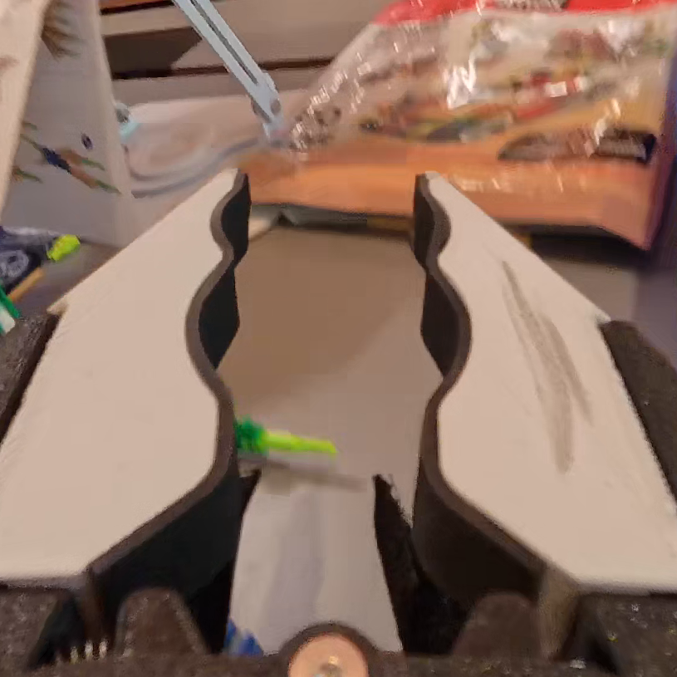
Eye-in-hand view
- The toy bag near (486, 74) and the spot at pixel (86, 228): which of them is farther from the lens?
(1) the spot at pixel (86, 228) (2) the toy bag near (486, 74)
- 2
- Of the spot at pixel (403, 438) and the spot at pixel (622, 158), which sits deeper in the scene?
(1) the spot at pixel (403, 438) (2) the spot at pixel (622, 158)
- 2
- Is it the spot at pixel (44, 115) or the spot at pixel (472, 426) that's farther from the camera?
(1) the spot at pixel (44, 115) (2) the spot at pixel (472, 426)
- 1
